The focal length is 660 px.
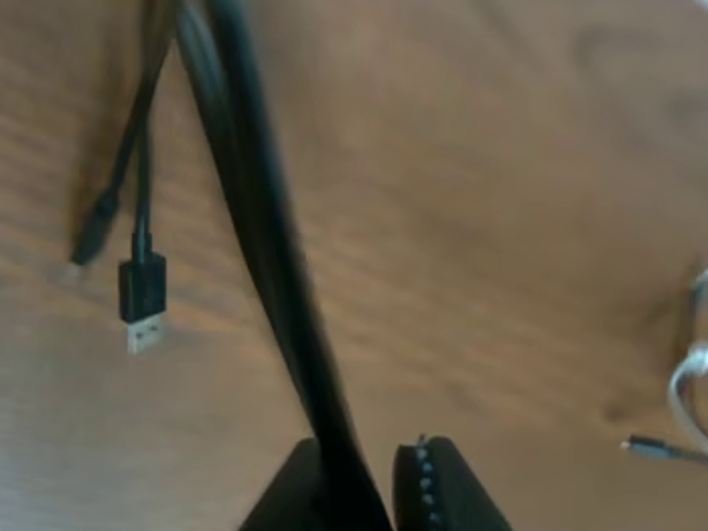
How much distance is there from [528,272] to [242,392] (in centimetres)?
18.8

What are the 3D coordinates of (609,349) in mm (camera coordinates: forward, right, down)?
(431, 169, 55)

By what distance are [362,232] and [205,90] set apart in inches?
4.14

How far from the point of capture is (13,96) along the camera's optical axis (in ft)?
0.890

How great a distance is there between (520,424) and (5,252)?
0.288 meters

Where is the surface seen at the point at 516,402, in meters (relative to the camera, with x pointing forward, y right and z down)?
(0.392, 0.096, 0.081)

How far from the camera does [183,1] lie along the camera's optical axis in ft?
1.001

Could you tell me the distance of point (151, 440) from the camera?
0.964 feet

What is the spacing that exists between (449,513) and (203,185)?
0.257 meters

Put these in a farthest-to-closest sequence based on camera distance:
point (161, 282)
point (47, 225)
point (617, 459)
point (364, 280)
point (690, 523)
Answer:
point (690, 523), point (617, 459), point (364, 280), point (161, 282), point (47, 225)

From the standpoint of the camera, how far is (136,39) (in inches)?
11.62

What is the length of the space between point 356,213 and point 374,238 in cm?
1.7

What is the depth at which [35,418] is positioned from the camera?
27.3cm

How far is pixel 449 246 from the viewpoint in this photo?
1.223 feet

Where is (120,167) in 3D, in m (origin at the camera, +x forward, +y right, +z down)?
(0.291, -0.102, -0.043)

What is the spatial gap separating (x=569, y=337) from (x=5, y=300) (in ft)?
1.029

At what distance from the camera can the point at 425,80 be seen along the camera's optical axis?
0.368 metres

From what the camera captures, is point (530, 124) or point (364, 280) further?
point (530, 124)

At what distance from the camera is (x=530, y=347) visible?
0.398 metres

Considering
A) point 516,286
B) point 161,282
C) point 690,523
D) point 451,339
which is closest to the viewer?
point 161,282

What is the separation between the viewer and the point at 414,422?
0.358 metres

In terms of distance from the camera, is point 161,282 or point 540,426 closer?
point 161,282

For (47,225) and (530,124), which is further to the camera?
(530,124)
